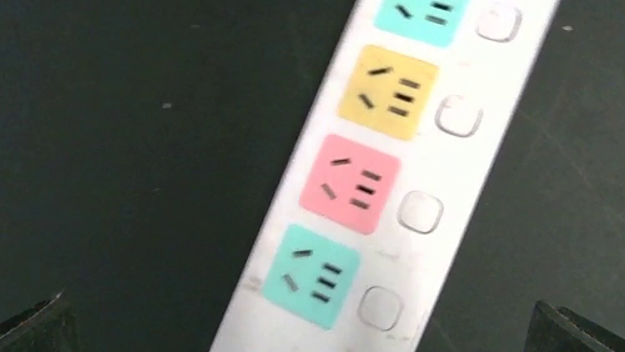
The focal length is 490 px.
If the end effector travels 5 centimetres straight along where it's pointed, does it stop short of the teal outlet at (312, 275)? yep
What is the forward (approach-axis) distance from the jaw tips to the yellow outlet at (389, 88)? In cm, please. about 12.9 centimetres
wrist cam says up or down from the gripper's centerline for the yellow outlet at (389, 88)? up
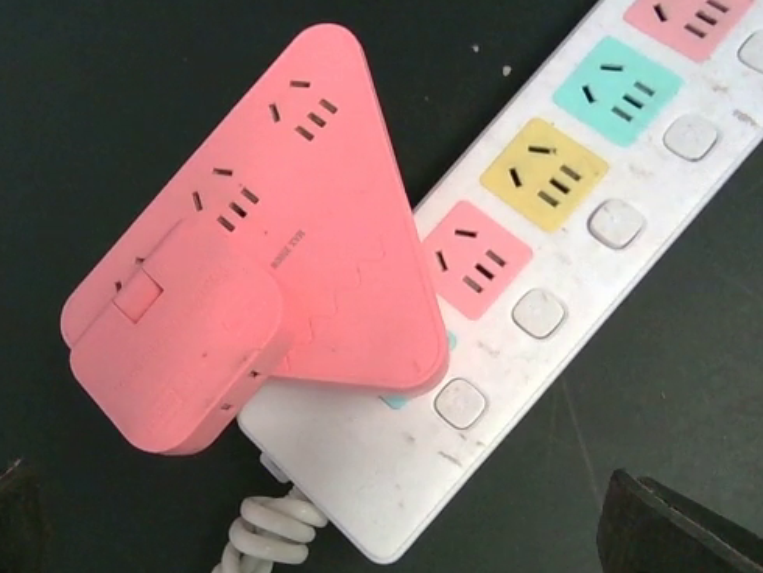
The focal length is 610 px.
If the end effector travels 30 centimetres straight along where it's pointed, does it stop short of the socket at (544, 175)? nope
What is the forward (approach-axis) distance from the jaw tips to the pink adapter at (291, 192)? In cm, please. about 13.1 centimetres
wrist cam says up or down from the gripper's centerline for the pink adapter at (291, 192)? up
